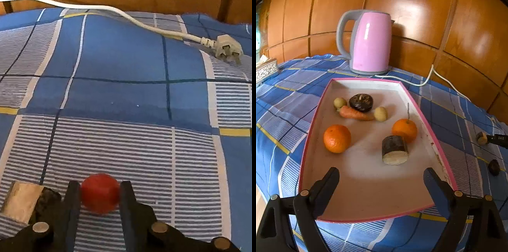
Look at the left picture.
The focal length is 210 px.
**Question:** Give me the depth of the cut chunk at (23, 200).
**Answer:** Close to 10.0cm.

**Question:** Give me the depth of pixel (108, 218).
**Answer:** Close to 12.5cm.

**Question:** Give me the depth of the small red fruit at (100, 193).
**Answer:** Close to 11.7cm.

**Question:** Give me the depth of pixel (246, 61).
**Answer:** Close to 23.2cm.

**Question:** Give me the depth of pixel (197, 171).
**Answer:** Close to 14.6cm.

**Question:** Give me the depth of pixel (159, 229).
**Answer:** Close to 7.7cm.

